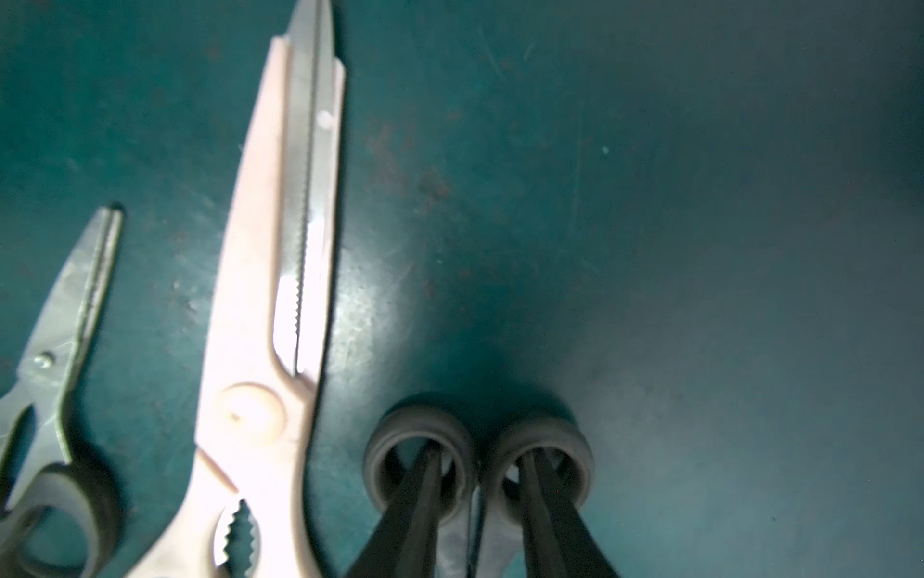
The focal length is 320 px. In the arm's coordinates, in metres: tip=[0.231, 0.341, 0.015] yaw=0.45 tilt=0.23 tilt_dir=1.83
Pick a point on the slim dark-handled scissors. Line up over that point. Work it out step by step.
Slim dark-handled scissors: at (419, 413)
Going straight down, the gripper lands at: (479, 473)
Error right in the picture: about -0.016 m
Error up in the picture: about 0.019 m
Picture right, in the arm's axes = (cos(yaw), sin(yaw)) = (cos(0.45), sin(0.45)) = (0.900, 0.435)
Picture up, in the arm's axes = (-sin(yaw), cos(yaw)) = (-0.435, 0.900)
Move = error right * picture right + error up * picture up = -0.016 * (0.900, 0.435) + 0.019 * (-0.435, 0.900) = (-0.023, 0.010) m
Goal = tip + move = (0.231, 0.341) + (-0.023, 0.010) = (0.208, 0.351) m
Length of the move = sqrt((-0.023)^2 + 0.010^2) = 0.025 m
Lined up already (within 0.02 m)? 0.025 >= 0.02, so no
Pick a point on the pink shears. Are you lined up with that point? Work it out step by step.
Pink shears: at (261, 280)
Going straight down, the gripper lands at: (479, 473)
Error right in the picture: about -0.054 m
Error up in the picture: about 0.055 m
Picture right, in the arm's axes = (cos(yaw), sin(yaw)) = (cos(0.45), sin(0.45)) = (0.900, 0.435)
Picture up, in the arm's axes = (-sin(yaw), cos(yaw)) = (-0.435, 0.900)
Move = error right * picture right + error up * picture up = -0.054 * (0.900, 0.435) + 0.055 * (-0.435, 0.900) = (-0.073, 0.026) m
Goal = tip + move = (0.231, 0.341) + (-0.073, 0.026) = (0.158, 0.367) m
Length of the move = sqrt((-0.073)^2 + 0.026^2) = 0.077 m
Lined up (within 0.02 m)? 0.077 >= 0.02, so no
